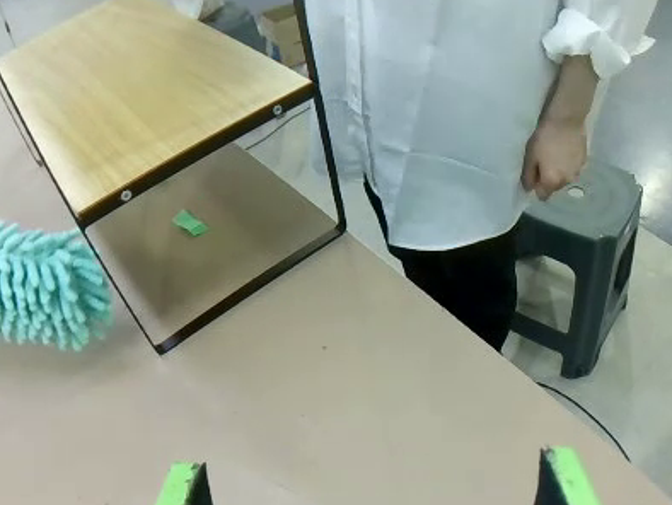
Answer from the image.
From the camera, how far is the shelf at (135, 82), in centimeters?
51.2
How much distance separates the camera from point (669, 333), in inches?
52.8
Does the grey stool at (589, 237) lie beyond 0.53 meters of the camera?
Yes.
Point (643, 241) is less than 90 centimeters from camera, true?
No.
